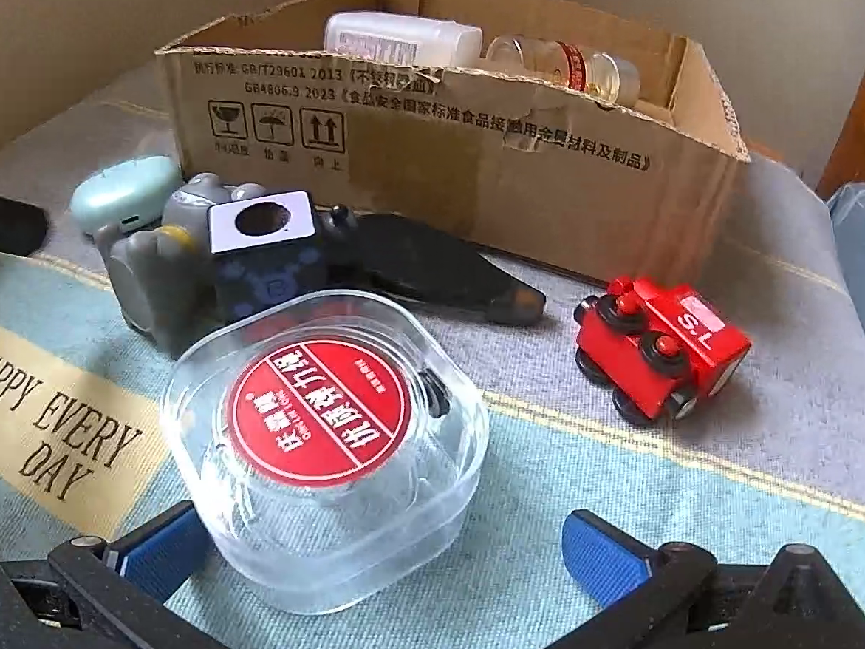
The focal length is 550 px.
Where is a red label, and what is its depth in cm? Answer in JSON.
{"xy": [325, 446], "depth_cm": 12.2}
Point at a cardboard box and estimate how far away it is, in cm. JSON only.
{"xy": [449, 171], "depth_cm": 20.2}
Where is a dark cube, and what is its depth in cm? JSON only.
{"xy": [265, 253], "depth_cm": 15.7}
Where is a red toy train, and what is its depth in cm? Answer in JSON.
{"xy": [661, 350], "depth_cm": 15.8}
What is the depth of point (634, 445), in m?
0.171
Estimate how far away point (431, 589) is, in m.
0.141
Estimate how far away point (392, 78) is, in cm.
18.0
